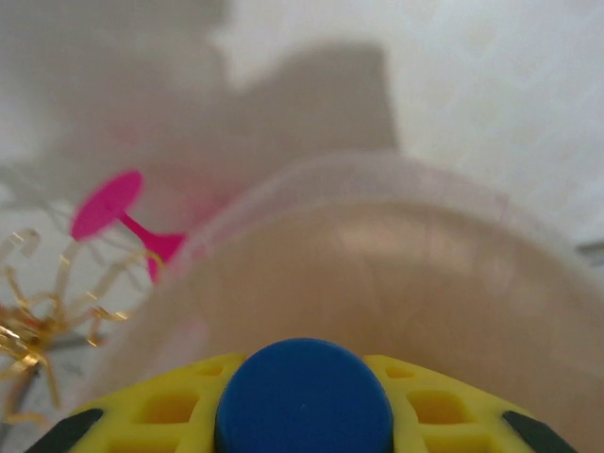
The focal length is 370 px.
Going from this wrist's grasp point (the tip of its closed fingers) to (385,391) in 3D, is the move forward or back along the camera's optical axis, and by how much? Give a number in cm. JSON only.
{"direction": "back", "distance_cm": 2.1}

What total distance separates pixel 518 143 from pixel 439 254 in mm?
186

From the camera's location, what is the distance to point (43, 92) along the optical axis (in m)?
0.295

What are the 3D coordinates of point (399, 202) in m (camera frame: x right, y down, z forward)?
(0.051, -0.014, 0.192)

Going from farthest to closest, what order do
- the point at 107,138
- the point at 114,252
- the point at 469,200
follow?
1. the point at 114,252
2. the point at 107,138
3. the point at 469,200

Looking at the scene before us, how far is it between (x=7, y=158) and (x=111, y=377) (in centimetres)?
27.5

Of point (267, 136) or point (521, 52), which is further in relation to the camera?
point (267, 136)

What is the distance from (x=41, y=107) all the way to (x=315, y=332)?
29.4 cm

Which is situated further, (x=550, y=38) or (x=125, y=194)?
(x=125, y=194)

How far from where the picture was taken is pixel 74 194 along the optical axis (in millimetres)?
388

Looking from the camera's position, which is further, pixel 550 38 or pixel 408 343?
pixel 408 343

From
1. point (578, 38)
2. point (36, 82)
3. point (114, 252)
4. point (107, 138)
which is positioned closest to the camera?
point (578, 38)

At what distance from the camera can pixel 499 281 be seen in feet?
0.604

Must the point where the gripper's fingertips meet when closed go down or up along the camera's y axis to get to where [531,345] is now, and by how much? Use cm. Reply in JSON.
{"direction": "down", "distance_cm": 2.3}

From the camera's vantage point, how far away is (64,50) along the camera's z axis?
0.268 metres

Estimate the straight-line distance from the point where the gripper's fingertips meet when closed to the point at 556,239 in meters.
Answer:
0.117

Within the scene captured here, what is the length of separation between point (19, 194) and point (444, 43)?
431mm

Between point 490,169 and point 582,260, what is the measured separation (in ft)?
0.763

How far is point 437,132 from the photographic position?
0.317m

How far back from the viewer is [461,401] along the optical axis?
0.231ft

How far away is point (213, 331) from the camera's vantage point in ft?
0.788

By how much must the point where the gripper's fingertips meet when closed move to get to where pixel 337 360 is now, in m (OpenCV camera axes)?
(0.006, -0.012, -0.025)

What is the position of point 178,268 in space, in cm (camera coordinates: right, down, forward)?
(-7.5, 2.4, 22.6)

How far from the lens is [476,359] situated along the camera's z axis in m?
0.276

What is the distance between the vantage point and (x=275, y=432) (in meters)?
0.061

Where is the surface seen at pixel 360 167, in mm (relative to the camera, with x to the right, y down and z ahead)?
(32, -34, 202)
